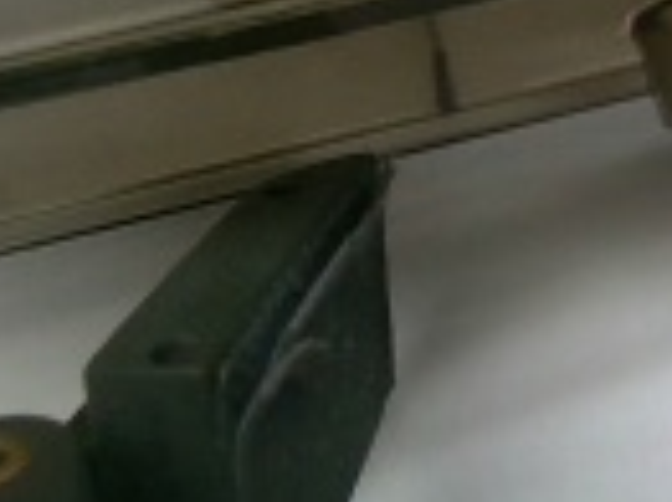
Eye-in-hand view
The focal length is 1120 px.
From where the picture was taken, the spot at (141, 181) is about 100 mm away.
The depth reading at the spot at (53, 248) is 122 mm.
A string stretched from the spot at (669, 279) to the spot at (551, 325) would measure 13 mm.
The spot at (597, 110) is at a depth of 116 mm.
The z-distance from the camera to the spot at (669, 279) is 112 mm.
